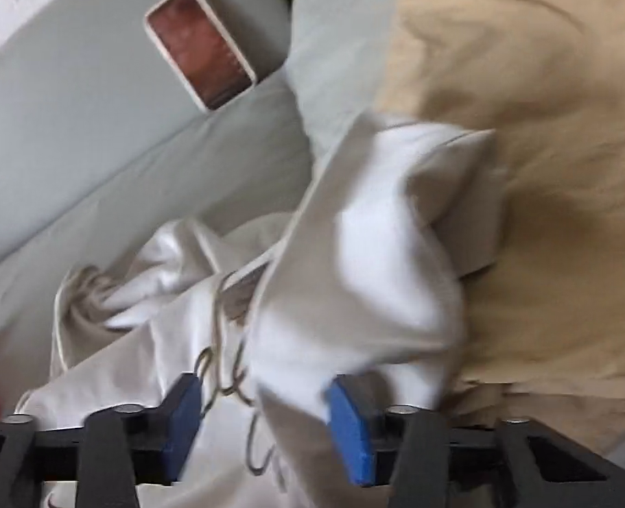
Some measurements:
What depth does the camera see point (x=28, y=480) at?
Around 69 mm
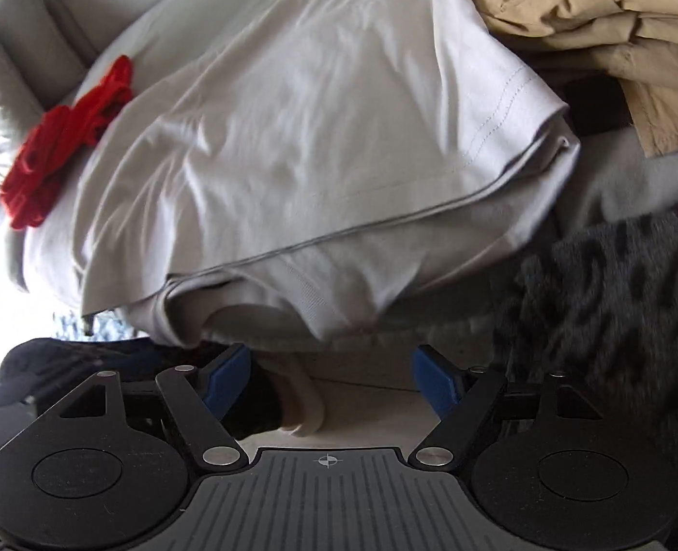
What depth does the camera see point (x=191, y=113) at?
Around 263 mm
